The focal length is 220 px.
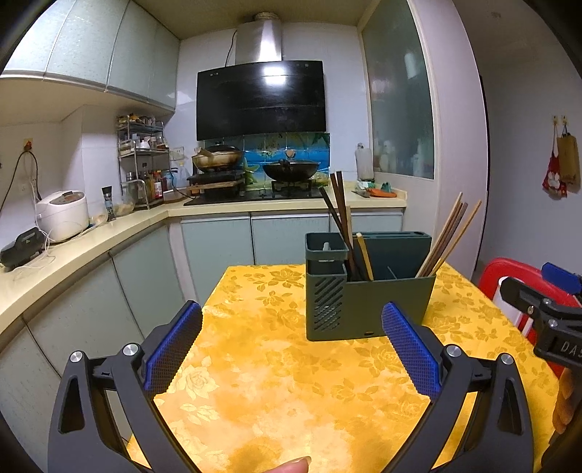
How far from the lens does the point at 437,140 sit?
657 millimetres

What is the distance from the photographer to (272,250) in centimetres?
107.5

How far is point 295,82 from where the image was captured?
1.164 m

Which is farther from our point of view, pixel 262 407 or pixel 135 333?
pixel 135 333

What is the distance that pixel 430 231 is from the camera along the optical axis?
0.791 meters

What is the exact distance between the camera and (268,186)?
1.474 meters

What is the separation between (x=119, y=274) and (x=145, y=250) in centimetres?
20.5

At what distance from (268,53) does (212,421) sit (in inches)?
69.57

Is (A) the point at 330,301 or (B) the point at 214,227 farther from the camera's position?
(B) the point at 214,227

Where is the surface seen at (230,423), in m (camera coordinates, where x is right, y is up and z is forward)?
(-0.073, -0.220, 0.199)

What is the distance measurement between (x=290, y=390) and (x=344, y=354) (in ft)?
0.342

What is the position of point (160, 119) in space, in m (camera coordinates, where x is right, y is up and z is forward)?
(-0.961, 0.903, 1.274)

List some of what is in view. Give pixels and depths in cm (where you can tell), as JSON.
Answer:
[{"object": "dark green utensil holder", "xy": [367, 287], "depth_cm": 30.4}, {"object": "stove", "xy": [262, 194]}, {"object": "kitchen counter", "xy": [91, 240]}, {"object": "rice cooker", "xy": [62, 215]}, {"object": "yellow floral cloth", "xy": [284, 382], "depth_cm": 26.6}]

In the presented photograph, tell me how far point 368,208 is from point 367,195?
0.095 meters

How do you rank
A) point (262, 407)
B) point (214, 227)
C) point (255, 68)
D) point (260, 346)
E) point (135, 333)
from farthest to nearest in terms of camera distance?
point (255, 68)
point (214, 227)
point (135, 333)
point (260, 346)
point (262, 407)

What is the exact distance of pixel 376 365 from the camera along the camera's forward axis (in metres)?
0.280

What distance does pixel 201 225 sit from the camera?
40.58 inches

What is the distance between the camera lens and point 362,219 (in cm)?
102.5
